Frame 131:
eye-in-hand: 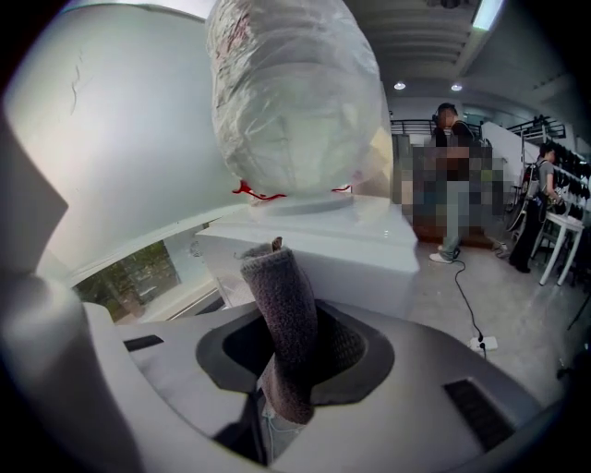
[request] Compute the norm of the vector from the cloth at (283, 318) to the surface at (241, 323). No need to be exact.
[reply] 2 centimetres
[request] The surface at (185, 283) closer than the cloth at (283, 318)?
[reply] no
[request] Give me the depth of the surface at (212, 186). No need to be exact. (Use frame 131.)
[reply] 59 centimetres
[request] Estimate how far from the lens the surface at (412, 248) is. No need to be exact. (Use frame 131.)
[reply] 9 centimetres
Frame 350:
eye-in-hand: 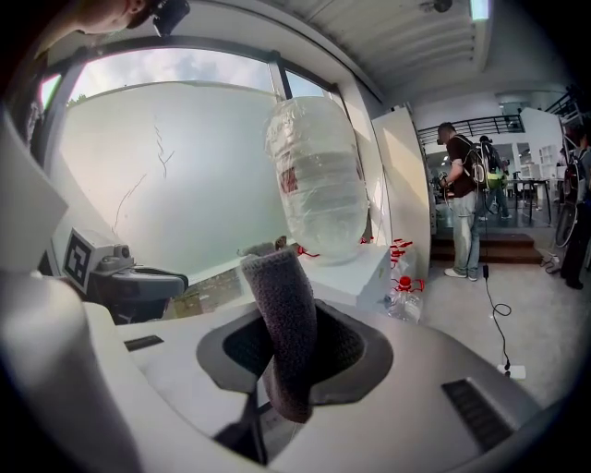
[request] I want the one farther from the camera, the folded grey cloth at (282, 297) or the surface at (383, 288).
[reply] the surface at (383, 288)
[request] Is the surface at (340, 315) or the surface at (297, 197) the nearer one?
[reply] the surface at (340, 315)
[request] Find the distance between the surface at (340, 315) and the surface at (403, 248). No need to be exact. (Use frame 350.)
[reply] 146 centimetres
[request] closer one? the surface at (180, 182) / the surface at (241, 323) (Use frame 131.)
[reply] the surface at (241, 323)
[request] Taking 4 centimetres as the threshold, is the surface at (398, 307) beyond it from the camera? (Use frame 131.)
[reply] yes
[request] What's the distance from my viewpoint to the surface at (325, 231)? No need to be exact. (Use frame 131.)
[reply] 13 centimetres
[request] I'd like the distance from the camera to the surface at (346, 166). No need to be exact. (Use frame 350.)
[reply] 31 centimetres
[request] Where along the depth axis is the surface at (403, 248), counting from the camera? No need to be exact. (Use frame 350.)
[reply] 115 centimetres
